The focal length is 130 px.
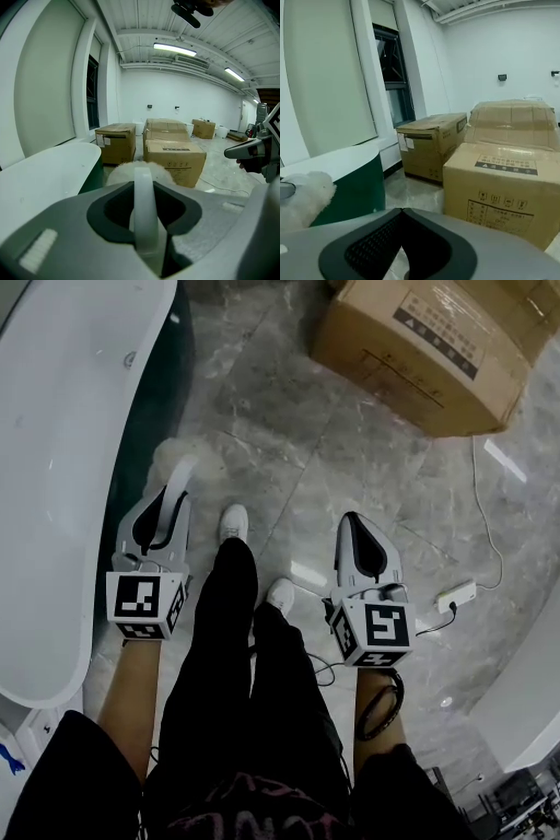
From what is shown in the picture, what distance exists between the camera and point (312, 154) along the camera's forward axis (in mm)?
888

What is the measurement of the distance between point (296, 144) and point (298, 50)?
826 mm

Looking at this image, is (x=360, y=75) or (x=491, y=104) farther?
(x=360, y=75)

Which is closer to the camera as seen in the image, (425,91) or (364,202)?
(364,202)

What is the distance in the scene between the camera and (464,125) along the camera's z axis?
1.358m

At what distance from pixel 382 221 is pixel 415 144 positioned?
39.45 inches

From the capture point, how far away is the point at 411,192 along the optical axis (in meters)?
1.072

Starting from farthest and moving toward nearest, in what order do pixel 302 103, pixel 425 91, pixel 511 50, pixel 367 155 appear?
1. pixel 511 50
2. pixel 425 91
3. pixel 302 103
4. pixel 367 155

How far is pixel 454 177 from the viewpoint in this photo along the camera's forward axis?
1.795 feet

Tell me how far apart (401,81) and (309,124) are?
1476mm

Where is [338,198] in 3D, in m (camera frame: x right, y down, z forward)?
(-0.309, 0.226, 0.412)

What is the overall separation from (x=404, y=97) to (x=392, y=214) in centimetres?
211.6

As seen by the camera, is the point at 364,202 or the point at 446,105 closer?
the point at 364,202

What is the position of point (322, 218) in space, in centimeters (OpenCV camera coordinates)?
(-35.0, 28.7, 34.7)

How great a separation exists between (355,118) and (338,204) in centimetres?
100.5

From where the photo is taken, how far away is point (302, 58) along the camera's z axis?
0.760m

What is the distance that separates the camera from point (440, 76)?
2.298m

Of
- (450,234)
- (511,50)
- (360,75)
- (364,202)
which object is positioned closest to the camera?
(450,234)

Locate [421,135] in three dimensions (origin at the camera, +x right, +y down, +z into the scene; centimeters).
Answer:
(1.0, -3.7, 100.8)

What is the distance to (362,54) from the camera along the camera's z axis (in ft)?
3.889

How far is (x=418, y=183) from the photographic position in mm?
1193

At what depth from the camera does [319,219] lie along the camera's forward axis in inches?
13.36

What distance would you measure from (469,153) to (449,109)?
2102 mm
